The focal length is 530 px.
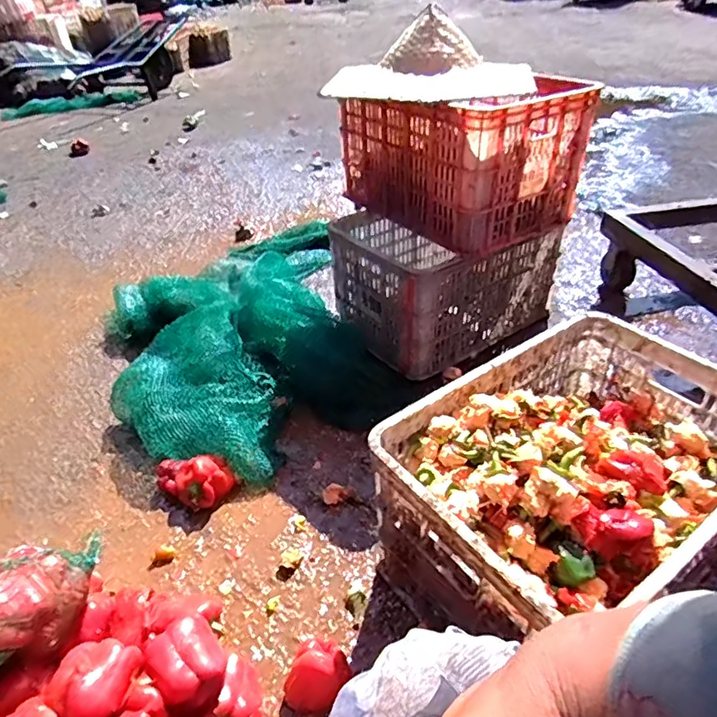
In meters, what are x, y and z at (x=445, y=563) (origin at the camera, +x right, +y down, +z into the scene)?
(0.110, 0.259, 0.667)

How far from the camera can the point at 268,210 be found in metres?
2.191

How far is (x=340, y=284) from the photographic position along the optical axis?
132.2cm

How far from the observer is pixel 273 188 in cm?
238.9

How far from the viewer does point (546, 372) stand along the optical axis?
93.3 centimetres

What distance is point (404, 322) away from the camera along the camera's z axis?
46.12 inches

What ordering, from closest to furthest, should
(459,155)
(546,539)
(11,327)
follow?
(546,539) < (459,155) < (11,327)

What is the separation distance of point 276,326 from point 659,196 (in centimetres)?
171.7

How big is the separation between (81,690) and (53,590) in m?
0.132

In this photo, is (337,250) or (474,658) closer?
(474,658)

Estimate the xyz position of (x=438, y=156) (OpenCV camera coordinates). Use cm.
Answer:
(16.1, -40.7, 106.2)

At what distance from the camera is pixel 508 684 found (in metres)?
0.264

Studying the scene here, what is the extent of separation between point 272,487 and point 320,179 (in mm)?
1851

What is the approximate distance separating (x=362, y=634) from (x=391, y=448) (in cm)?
28.6

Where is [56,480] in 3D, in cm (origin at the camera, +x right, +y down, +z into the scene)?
(-60.6, 24.5, 106.0)

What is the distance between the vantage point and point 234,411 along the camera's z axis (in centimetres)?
106.1

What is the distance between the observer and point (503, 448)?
2.276 ft

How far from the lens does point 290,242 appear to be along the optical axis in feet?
6.018

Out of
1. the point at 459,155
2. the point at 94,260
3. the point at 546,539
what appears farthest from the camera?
the point at 94,260

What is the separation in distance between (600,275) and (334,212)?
1.060 meters

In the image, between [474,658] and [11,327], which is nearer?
[474,658]

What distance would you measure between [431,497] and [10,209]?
2557 millimetres

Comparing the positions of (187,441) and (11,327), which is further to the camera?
(11,327)
